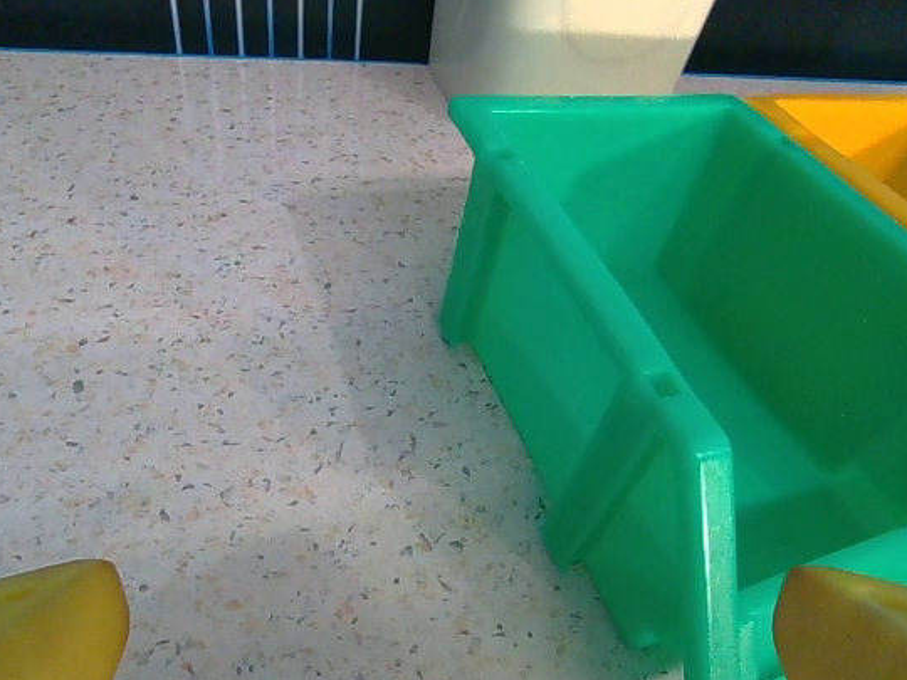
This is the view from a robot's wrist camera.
Prompt: Tell me how far the end effector's fingertips are from the orange-yellow bin located at column 902, row 151. Report lengths in millimetres. Reply in plain English.
Response: The gap is 316 millimeters.

Prompt: How far must I push the gripper forward so the fingertips line up with the green rectangular plastic bin located at column 728, row 355? Report lengths in millimetres. Reply in plain English.
Response: Close to 166 millimeters.

Prompt: gripper to the green rectangular plastic bin located at column 728, row 355: go left or go right? Reply in plain English.
Response: Right.

